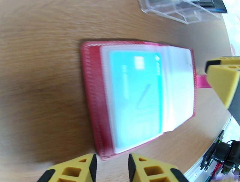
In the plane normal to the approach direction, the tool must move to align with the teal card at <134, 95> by 1.5 centimetres right and 3.4 centimetres up.
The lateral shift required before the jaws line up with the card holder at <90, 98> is 2.1 centimetres left.
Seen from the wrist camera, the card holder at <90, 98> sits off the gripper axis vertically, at 3.8 centimetres up.
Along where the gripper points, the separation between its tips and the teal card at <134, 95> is 3.7 centimetres.
